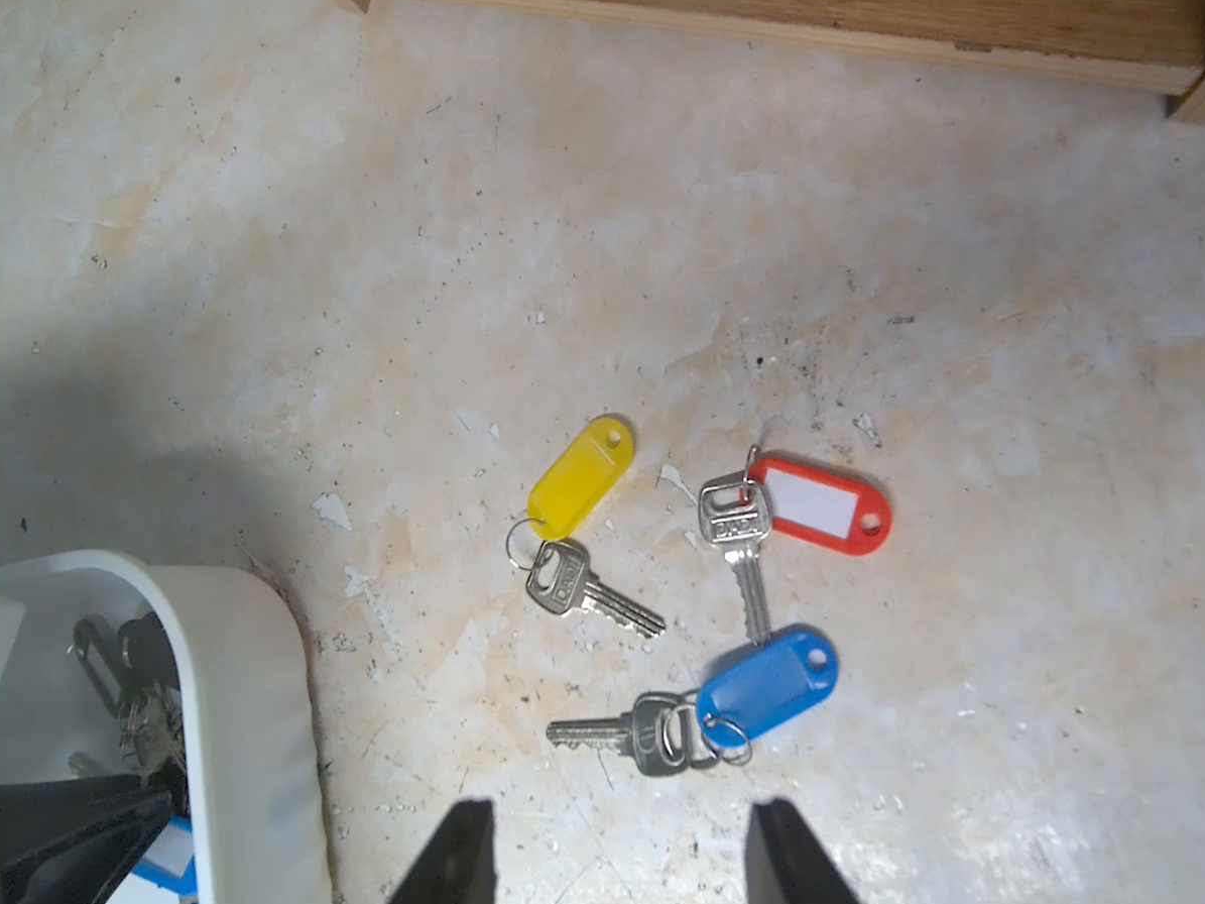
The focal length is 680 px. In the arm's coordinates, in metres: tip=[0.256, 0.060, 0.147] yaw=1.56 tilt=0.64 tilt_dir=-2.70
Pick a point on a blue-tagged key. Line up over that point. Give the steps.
Blue-tagged key: pixel (766, 684)
Where the gripper would land: (725, 664)
Gap right in the picture ≈ 0.013 m
Gap up in the picture ≈ -0.005 m
Picture right, in the arm's axes = (cos(yaw), sin(yaw)) = (cos(1.56), sin(1.56)) = (0.011, 1.000)
Picture up, in the arm's axes = (-sin(yaw), cos(yaw)) = (-1.000, 0.011)
Move = gap right · picture right + gap up · picture up = 0.013 · (0.011, 1.000) + (-0.005) · (-1.000, 0.011) = (0.005, 0.013) m
Goal = tip + move = (0.256, 0.060) + (0.005, 0.013) = (0.261, 0.073) m
Distance to move = √(0.005² + 0.013²) = 0.014 m
Lined up before the move (within 0.02 m)? 0.014 < 0.02, so yes
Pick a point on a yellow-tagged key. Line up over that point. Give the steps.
Yellow-tagged key: pixel (581, 476)
Where the gripper would land: (725, 664)
Gap right in the picture ≈ -0.051 m
Gap up in the picture ≈ 0.058 m
Picture right, in the arm's axes = (cos(yaw), sin(yaw)) = (cos(1.56), sin(1.56)) = (0.011, 1.000)
Picture up, in the arm's axes = (-sin(yaw), cos(yaw)) = (-1.000, 0.011)
Move = gap right · picture right + gap up · picture up = -0.051 · (0.011, 1.000) + 0.058 · (-1.000, 0.011) = (-0.059, -0.050) m
Goal = tip + move = (0.256, 0.060) + (-0.059, -0.050) = (0.197, 0.010) m
Distance to move = √((-0.059)² + (-0.050)²) = 0.077 m
Lined up before the move (within 0.02 m)? 0.077 ≥ 0.02, so no
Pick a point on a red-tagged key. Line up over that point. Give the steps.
Red-tagged key: pixel (818, 505)
Where the gripper would land: (725, 664)
Gap right in the picture ≈ 0.030 m
Gap up in the picture ≈ 0.048 m
Picture right, in the arm's axes = (cos(yaw), sin(yaw)) = (cos(1.56), sin(1.56)) = (0.011, 1.000)
Picture up, in the arm's axes = (-sin(yaw), cos(yaw)) = (-1.000, 0.011)
Move = gap right · picture right + gap up · picture up = 0.030 · (0.011, 1.000) + 0.048 · (-1.000, 0.011) = (-0.048, 0.031) m
Goal = tip + move = (0.256, 0.060) + (-0.048, 0.031) = (0.208, 0.091) m
Distance to move = √((-0.048)² + 0.031²) = 0.057 m
Lined up before the move (within 0.02 m)? 0.057 ≥ 0.02, so no
